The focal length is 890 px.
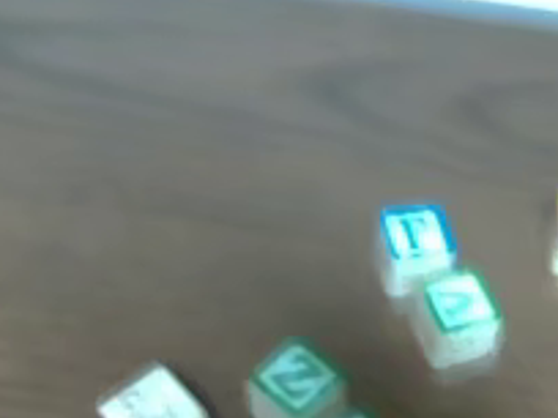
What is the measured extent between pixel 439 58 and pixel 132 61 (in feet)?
0.570

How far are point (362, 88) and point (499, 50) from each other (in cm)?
9.3

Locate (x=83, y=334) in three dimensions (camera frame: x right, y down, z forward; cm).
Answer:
(-8.5, 5.7, 41.1)

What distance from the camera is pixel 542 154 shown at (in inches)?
19.05

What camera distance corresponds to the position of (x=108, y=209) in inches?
17.98

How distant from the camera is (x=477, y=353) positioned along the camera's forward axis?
0.398 m

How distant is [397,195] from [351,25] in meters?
0.132

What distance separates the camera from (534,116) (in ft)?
1.648

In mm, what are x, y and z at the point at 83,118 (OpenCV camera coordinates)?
(-99, -45, 495)

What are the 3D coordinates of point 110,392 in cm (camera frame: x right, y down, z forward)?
(-7.0, 7.9, 39.2)

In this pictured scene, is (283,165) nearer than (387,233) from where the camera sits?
No

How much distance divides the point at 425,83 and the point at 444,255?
0.494ft

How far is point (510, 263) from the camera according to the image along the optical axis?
43.5 centimetres

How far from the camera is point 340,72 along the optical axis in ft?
1.711

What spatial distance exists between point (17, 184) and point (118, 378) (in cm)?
12.4

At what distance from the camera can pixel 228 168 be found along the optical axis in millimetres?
475

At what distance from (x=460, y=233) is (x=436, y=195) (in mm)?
27

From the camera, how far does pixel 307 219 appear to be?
1.485 feet

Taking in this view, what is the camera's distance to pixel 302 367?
1.196 feet
